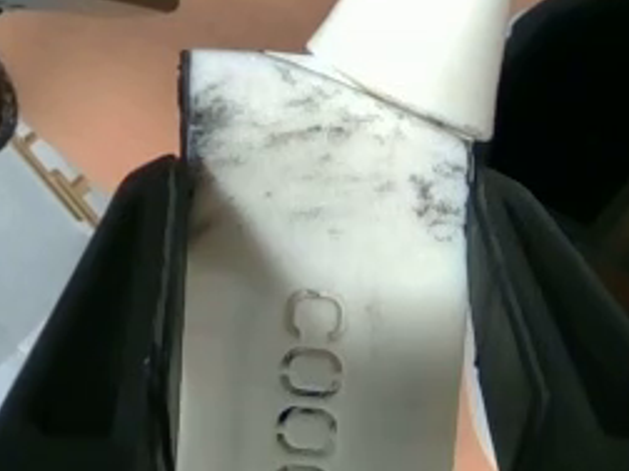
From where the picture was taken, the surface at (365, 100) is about 13.8 centimetres away.
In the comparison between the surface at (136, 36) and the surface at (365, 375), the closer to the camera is the surface at (365, 375).
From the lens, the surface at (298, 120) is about 13.8 centimetres away.
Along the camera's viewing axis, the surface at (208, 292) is 13.8 centimetres out.
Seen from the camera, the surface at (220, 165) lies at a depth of 13.8 centimetres.
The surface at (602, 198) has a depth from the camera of 25.5 centimetres.
